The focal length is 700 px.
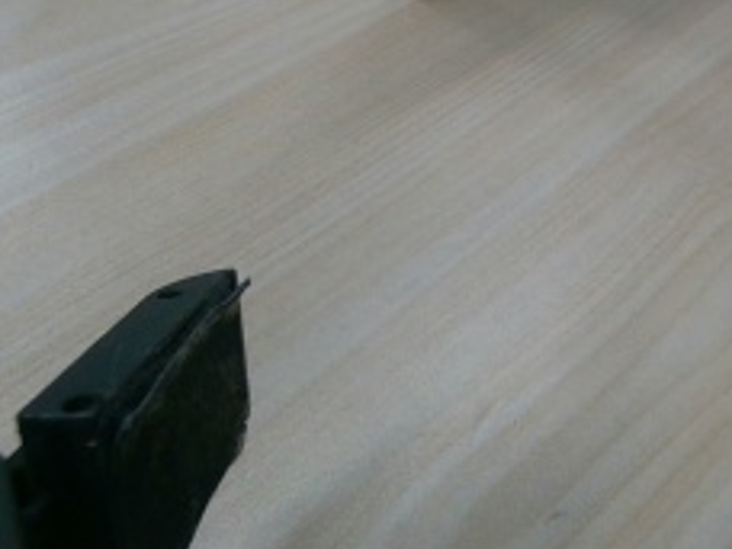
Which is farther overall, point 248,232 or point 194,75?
point 194,75

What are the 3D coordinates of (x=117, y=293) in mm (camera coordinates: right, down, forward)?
(-52, 4, 155)

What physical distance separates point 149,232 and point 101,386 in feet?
0.323

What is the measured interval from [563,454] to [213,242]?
0.291ft

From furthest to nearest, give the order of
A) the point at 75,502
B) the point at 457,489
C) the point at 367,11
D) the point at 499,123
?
the point at 367,11 → the point at 499,123 → the point at 457,489 → the point at 75,502

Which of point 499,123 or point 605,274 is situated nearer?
point 605,274

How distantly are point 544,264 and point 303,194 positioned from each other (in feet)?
0.195

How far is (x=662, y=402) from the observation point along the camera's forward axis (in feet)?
0.442

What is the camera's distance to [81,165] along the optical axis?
0.177 metres

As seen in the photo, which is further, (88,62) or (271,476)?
(88,62)

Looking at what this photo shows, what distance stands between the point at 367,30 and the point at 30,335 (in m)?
0.124

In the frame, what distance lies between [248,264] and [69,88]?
0.261ft

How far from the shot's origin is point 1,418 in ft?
0.455

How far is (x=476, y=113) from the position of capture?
0.607ft

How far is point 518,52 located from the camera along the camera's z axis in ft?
0.657

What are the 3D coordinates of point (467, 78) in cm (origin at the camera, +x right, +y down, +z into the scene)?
(2.9, -5.5, 19.4)

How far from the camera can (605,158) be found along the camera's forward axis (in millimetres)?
174

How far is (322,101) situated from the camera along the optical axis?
0.622ft

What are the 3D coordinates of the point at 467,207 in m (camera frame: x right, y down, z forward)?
(0.025, -0.016, 0.166)

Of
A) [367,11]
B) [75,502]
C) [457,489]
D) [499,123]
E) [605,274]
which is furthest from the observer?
[367,11]

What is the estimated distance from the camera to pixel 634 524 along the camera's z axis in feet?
0.398

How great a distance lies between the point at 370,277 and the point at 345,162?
36 mm

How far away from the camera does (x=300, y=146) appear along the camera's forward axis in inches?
7.06
